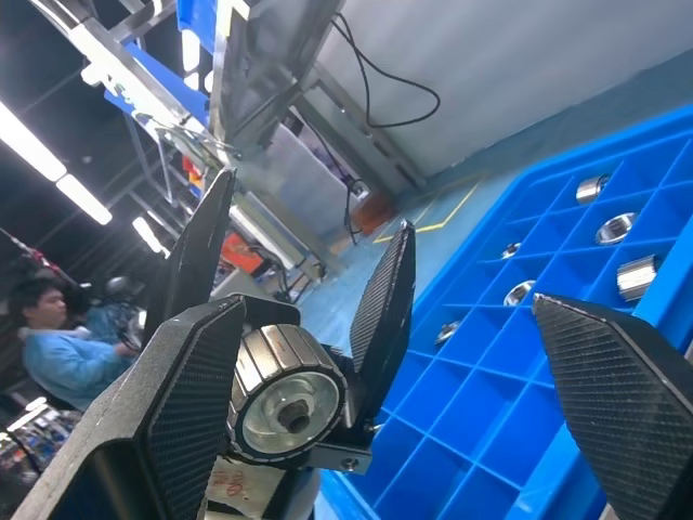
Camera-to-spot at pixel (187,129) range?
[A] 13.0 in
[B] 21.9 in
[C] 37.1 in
C
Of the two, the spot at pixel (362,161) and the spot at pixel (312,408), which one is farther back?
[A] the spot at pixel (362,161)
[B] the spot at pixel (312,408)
A
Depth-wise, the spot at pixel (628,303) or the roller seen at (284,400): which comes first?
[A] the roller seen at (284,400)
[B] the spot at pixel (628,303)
A
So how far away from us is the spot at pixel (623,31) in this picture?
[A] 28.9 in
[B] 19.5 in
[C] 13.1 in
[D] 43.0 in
B
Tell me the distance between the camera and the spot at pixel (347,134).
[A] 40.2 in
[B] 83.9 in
A
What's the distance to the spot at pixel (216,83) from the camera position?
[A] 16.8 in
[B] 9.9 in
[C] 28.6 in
C
